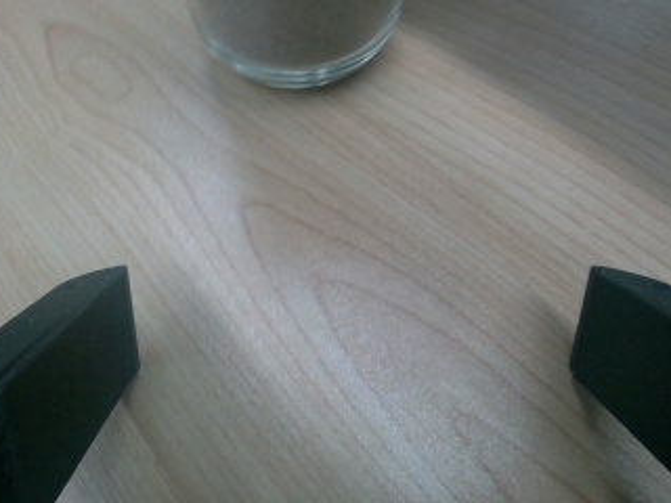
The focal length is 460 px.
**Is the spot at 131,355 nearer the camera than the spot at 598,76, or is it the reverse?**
spot at 131,355

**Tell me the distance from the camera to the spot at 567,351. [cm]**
9.6

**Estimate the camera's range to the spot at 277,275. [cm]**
10.2

